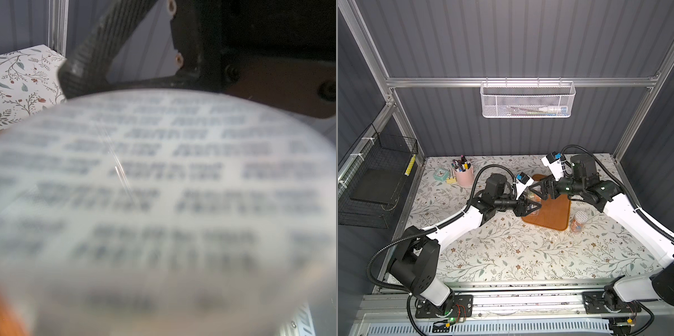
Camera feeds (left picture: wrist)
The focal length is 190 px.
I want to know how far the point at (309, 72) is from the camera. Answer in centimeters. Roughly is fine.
Approx. 7 centimeters.
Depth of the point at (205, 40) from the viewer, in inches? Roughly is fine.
Approx. 3 inches.
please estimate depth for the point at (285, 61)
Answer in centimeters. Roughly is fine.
Approx. 8 centimeters.
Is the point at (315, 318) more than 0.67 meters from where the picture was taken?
No.
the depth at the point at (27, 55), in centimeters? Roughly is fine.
Approx. 48 centimeters.
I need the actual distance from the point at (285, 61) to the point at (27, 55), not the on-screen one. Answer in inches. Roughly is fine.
Approx. 25 inches.
